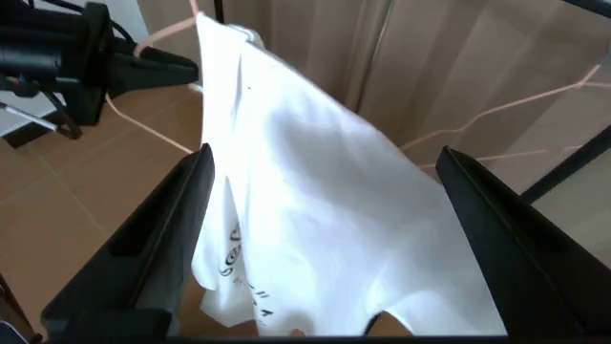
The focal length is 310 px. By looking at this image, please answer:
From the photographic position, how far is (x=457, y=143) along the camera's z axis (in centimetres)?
79.5
